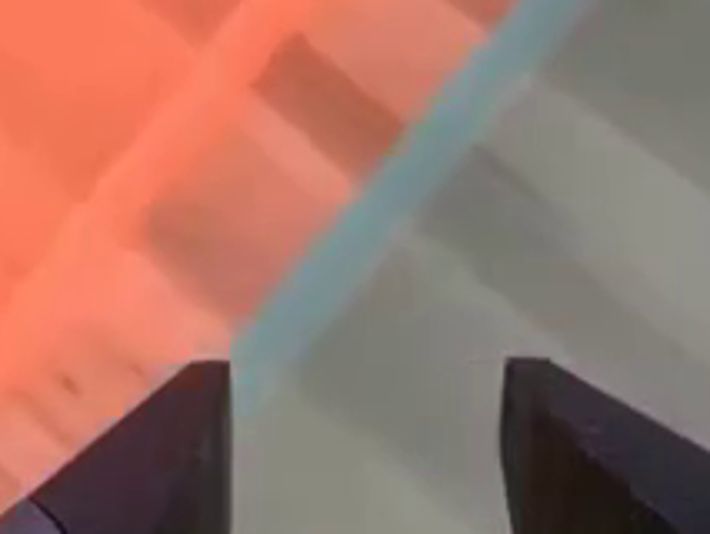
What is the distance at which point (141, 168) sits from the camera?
245 millimetres

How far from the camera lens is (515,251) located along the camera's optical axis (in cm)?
24.1

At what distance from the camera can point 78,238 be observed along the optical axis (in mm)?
246

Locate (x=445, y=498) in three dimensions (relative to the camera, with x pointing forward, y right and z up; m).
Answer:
(0.242, 0.019, -0.051)

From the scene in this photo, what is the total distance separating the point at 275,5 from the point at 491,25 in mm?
49

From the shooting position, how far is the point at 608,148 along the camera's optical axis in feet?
0.79

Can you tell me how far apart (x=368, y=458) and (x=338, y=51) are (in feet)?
0.30

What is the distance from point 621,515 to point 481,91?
0.564 ft

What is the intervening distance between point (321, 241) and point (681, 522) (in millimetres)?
174

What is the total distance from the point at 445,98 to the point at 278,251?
5.1 cm

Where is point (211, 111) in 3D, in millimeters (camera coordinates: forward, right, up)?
(244, -33, 35)

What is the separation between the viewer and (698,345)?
239mm

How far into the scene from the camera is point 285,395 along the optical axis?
0.24 meters

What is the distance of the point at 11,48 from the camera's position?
24.6cm

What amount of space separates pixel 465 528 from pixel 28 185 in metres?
0.13

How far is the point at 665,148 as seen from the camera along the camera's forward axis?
0.24 metres

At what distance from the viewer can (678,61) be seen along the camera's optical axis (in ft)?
0.78

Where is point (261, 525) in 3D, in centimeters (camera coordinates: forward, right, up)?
(24.4, -2.1, -5.8)
